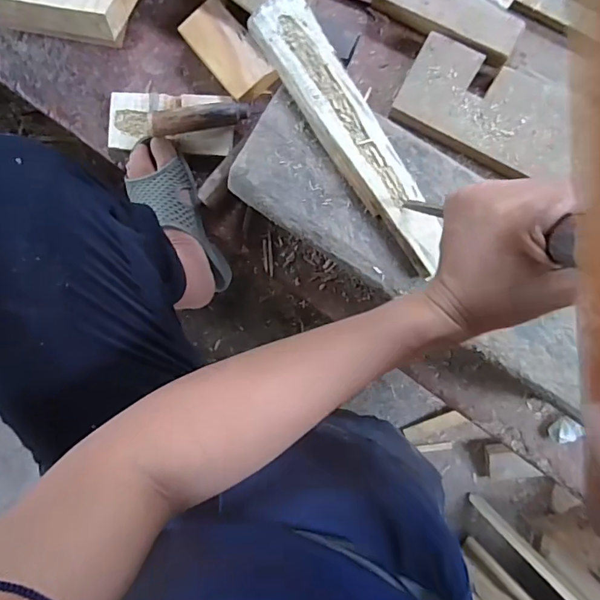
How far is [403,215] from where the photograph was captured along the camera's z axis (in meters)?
0.451

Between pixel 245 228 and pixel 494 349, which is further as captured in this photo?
pixel 245 228

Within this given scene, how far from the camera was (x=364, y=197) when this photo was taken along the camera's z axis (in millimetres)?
468

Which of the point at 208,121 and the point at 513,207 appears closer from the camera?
the point at 513,207

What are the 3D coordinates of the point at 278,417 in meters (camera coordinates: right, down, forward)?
(-0.013, 0.066, 0.276)

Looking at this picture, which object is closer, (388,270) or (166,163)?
(388,270)

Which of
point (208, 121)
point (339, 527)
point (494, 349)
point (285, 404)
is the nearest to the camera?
point (285, 404)

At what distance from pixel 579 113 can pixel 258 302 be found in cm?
109.3

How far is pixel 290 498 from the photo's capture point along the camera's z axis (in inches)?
13.25

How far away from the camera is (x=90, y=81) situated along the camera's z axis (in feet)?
2.069

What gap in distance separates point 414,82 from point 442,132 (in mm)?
71

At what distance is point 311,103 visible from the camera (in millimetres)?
449

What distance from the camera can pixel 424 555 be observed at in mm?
349

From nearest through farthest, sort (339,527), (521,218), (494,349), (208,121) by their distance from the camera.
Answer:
(521,218) < (339,527) < (494,349) < (208,121)

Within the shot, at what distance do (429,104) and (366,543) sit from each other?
0.476 meters

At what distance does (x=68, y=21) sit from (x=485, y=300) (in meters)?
0.582

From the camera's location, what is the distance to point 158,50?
2.034ft

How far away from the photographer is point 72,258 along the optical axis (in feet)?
0.887

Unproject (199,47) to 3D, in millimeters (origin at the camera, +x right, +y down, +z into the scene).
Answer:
(-130, -328, 576)

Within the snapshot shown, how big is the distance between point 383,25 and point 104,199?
0.466m

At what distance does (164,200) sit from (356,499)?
425 millimetres

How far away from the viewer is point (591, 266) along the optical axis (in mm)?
203

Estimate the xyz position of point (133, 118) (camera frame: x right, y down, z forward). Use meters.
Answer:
(-0.228, -0.248, 0.608)
